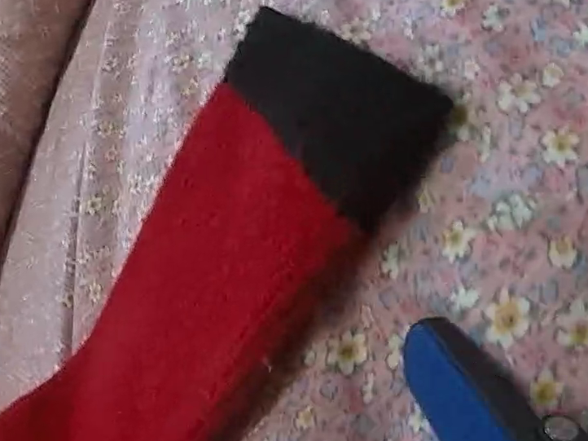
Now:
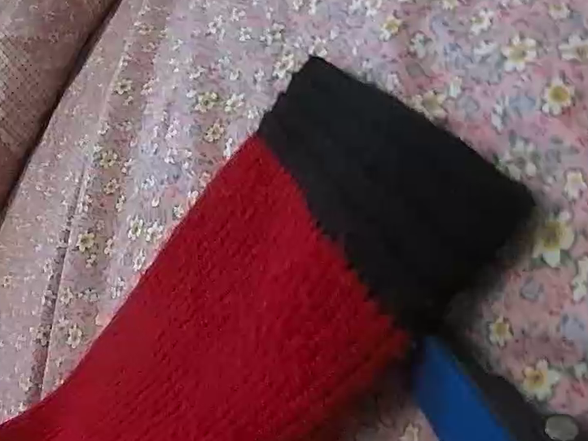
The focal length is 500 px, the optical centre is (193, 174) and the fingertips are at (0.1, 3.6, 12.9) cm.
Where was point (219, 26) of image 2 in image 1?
out of view
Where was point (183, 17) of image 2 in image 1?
out of view
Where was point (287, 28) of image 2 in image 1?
out of view
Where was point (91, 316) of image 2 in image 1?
[107, 270]
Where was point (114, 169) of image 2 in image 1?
[111, 138]
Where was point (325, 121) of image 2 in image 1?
[276, 59]
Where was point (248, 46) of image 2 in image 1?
[211, 8]
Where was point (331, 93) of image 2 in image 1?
[280, 35]
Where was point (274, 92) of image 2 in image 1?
[234, 43]
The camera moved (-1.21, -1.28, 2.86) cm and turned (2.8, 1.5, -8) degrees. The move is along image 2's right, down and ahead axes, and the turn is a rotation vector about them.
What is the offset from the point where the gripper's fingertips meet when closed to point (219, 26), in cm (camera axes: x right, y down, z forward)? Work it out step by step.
In image 1: out of view, so can't triangulate
Depth ≈ 25.9 cm
Right of the camera ≈ 1.4 cm
Down from the camera ≈ -7.9 cm
From the fingertips = (right, down, depth) - fingertips = (1.4, -7.9, 25.9) - (0.1, 3.6, 12.9) = (1.3, -11.5, 13.0) cm
Between the fingers? no
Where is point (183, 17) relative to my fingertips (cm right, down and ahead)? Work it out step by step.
In image 1: out of view, so can't triangulate
Depth ≈ 30.9 cm
Right of the camera ≈ -0.6 cm
Down from the camera ≈ -10.1 cm
From the fingertips = (right, down, depth) - fingertips = (-0.6, -10.1, 30.9) - (0.1, 3.6, 12.9) = (-0.7, -13.7, 18.0) cm
Between the fingers? no
